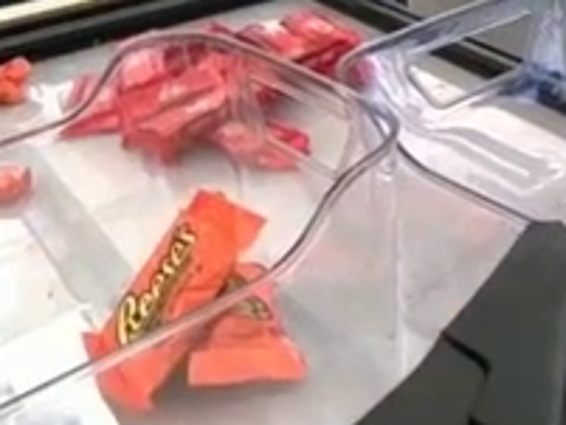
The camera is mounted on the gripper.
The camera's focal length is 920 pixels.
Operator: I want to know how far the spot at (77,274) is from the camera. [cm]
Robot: 45.8
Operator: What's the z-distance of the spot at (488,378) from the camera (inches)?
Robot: 2.6
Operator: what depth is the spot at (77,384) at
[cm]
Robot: 38.6
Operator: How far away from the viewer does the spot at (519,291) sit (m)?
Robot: 0.082
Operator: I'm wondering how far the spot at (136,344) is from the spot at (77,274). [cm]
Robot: 10.9
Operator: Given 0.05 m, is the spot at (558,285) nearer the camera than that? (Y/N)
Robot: N
